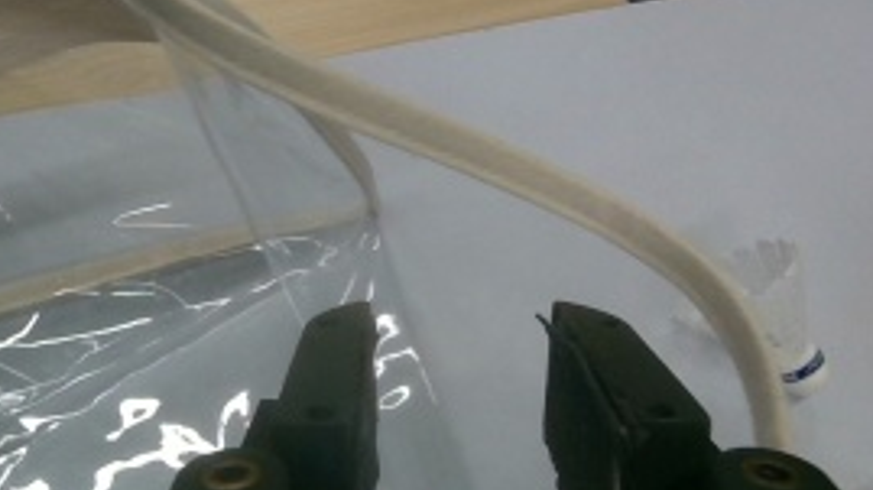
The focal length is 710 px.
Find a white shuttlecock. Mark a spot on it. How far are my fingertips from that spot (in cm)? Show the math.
Where the fingertips would meet: at (453, 365), depth ≈ 11.4 cm
White shuttlecock: at (767, 270), depth ≈ 34.0 cm
Forward = object depth - fingertip depth = 34.0 - 11.4 = 22.6 cm
Right of the fingertips ≈ 17.2 cm
Down from the fingertips ≈ -3.1 cm
Distance = √(forward² + right² + down²) = √(22.6² + 17.2² + (-3.1)²) = 28.6 cm
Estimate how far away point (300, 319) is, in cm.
32.4
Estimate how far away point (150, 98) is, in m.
0.34
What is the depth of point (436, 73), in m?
0.38
